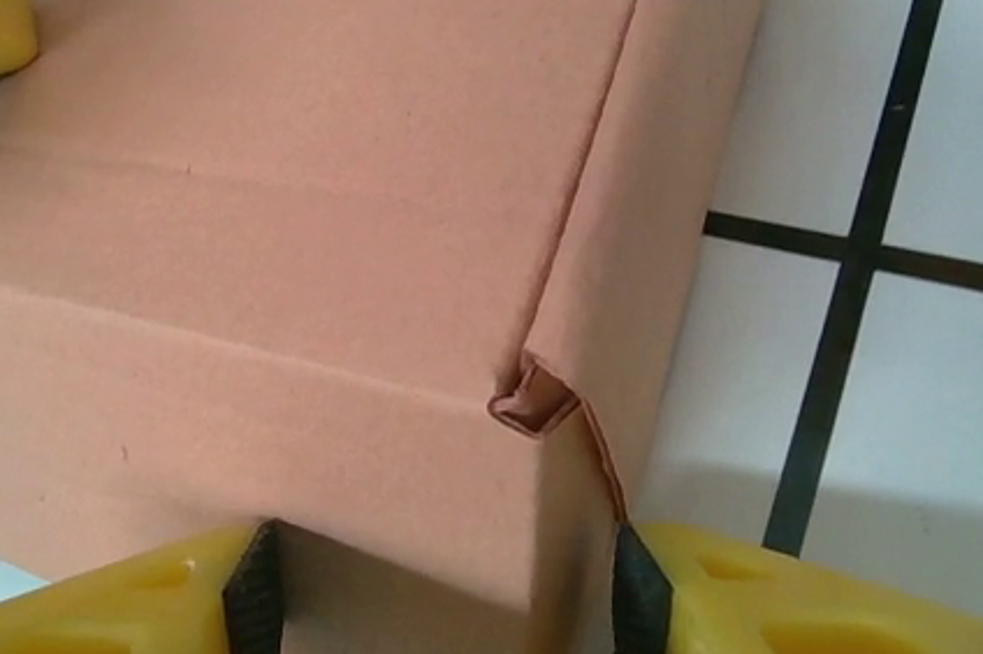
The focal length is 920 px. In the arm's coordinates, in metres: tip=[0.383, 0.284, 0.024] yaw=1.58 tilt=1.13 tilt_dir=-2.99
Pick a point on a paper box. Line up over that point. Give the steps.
Paper box: at (323, 226)
Spot straight below the gripper: (448, 575)
Offset right in the image ~ -0.004 m
Offset up in the image ~ 0.025 m
Image right, in the arm's axes = (cos(yaw), sin(yaw)) = (cos(1.58), sin(1.58)) = (-0.009, 1.000)
Image up, in the arm's axes = (-sin(yaw), cos(yaw)) = (-1.000, -0.009)
Move = offset right * image right + offset up * image up = -0.004 * (-0.009, 1.000) + 0.025 * (-1.000, -0.009) = (-0.025, -0.004) m
Target = tip + move = (0.383, 0.284) + (-0.025, -0.004) = (0.358, 0.280) m
Distance to move = sqrt((-0.025)**2 + (-0.004)**2) = 0.025 m
Lined up already (within 0.02 m)? 0.025 >= 0.02, so no
